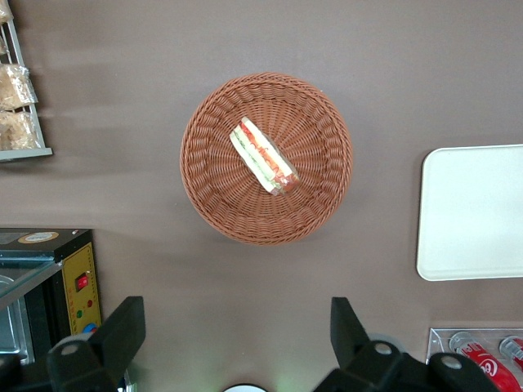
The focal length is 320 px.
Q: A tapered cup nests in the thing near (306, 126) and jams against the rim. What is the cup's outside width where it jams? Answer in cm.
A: 27
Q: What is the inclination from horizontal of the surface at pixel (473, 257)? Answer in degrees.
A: 0
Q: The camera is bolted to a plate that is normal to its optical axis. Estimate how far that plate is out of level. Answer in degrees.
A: 12
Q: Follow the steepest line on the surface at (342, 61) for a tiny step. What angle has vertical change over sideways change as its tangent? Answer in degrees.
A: 0
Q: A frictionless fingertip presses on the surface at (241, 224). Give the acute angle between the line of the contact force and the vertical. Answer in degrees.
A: 52
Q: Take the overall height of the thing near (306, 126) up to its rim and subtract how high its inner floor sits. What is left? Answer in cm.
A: 4
